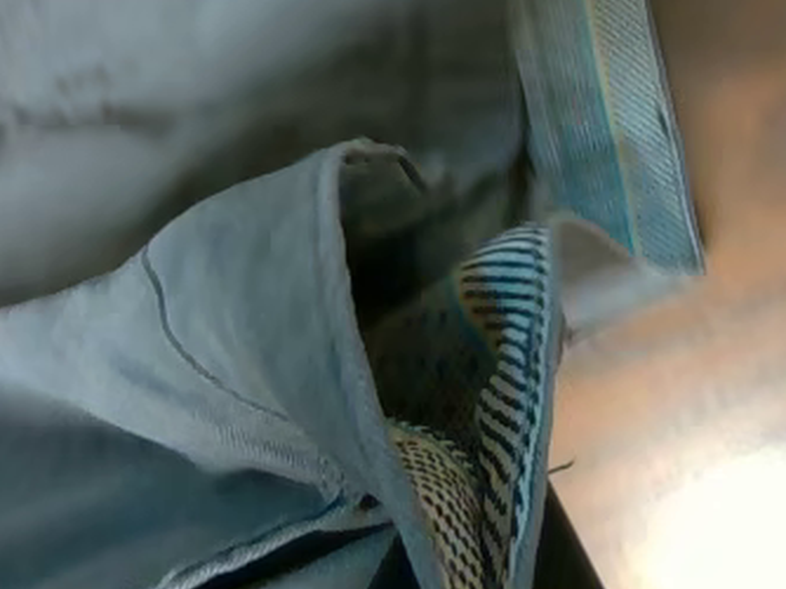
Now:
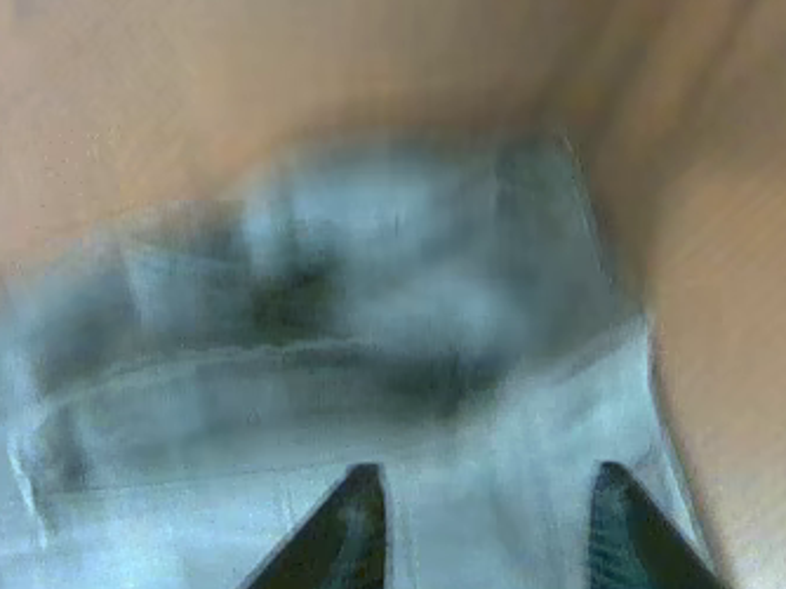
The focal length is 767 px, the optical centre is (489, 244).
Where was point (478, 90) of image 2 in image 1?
out of view
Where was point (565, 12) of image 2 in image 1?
out of view
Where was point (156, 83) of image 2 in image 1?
out of view
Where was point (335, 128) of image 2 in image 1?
out of view
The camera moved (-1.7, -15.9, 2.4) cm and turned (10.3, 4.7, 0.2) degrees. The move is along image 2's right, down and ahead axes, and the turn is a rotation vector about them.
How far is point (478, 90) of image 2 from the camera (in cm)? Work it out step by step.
Same point in image 1: out of view, so can't triangulate
Depth by eye ~ 27.3 cm
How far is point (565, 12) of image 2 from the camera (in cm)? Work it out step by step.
Same point in image 1: out of view, so can't triangulate
Depth by eye ~ 26.5 cm
